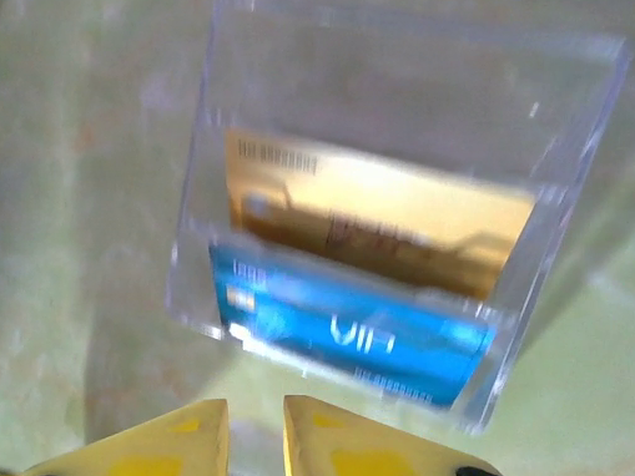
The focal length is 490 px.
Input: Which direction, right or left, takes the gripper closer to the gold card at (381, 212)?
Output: Right.
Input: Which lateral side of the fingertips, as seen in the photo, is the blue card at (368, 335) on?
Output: Right.
